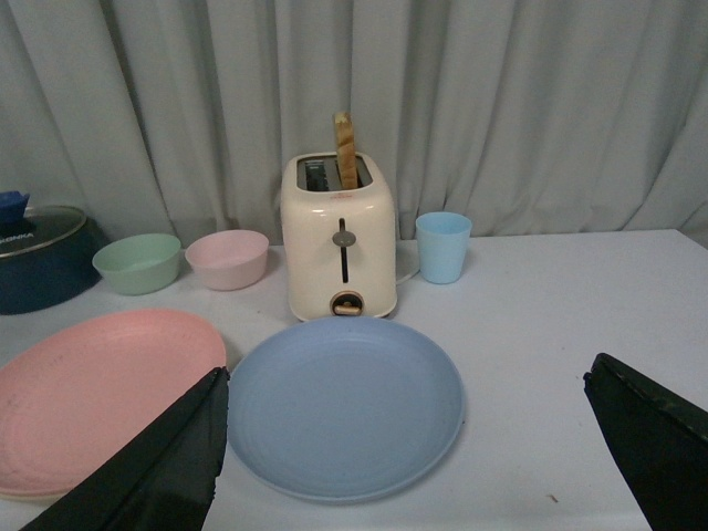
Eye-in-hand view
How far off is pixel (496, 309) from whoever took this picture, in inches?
It's roughly 22.4in from the lens.

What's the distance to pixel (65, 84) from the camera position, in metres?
About 0.565m.

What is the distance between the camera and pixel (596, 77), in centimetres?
Pixel (596, 77) sits about 59.4cm away.

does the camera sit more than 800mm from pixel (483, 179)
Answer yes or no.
No

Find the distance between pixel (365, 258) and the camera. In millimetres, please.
The camera is 492mm from pixel (365, 258).

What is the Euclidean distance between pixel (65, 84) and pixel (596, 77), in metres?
About 0.705m apart.

